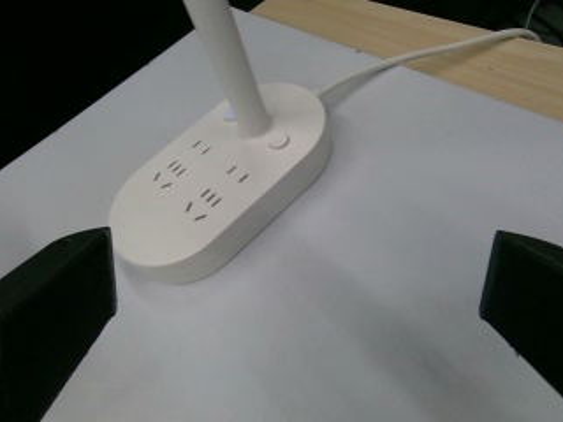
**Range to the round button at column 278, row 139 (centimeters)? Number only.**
26

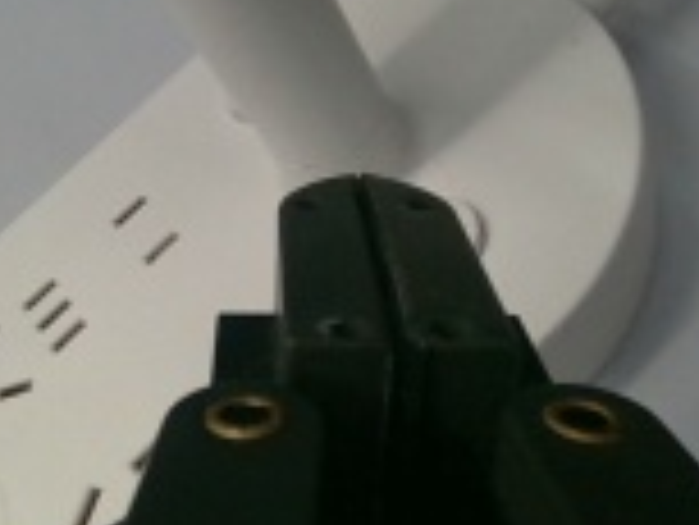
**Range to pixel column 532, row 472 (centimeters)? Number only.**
7

